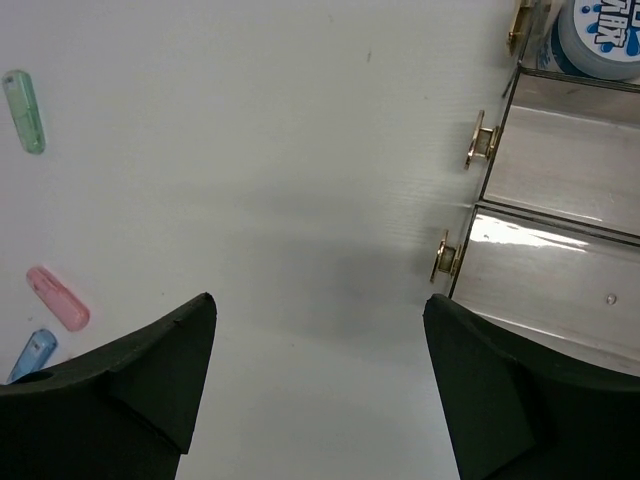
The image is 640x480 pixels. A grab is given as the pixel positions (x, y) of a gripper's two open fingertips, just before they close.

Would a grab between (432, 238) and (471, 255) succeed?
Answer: Yes

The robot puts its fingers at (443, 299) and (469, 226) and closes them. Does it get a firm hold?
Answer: No

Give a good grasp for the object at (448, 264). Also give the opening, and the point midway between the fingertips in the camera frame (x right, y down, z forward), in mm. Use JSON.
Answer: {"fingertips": [[420, 254], [474, 268]], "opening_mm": 39, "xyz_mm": [87, 12, 284]}

